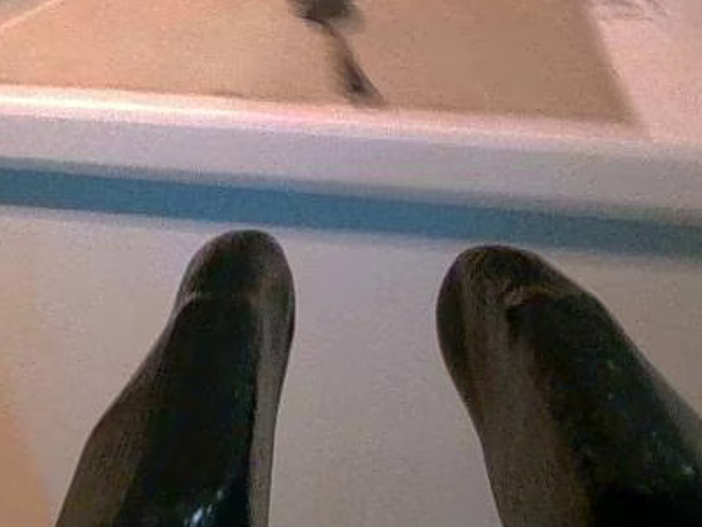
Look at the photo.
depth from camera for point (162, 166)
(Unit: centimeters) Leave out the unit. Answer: 37.2
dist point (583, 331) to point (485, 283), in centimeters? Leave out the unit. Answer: 1.7
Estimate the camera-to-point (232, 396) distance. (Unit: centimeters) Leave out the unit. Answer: 6.3
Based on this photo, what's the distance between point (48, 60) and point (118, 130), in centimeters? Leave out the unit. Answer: 7.2
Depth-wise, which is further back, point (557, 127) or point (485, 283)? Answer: point (557, 127)
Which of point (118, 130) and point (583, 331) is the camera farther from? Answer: point (118, 130)
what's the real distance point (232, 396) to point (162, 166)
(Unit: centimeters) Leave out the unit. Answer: 32.7
